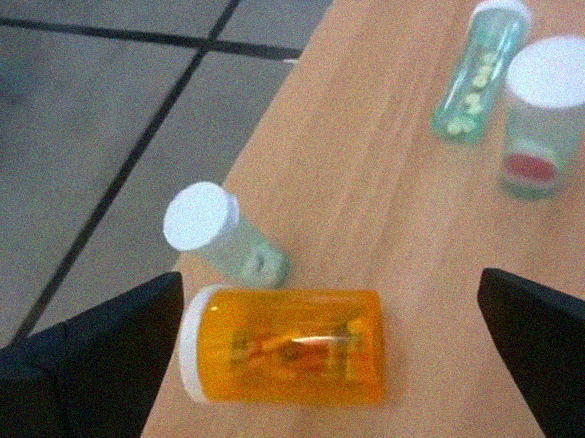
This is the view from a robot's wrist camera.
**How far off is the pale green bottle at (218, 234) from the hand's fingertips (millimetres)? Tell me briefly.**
Roughly 45 millimetres.

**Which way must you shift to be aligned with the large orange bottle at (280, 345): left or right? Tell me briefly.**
Looks like left.

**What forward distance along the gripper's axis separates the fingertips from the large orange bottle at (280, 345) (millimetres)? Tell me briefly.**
Approximately 19 millimetres.

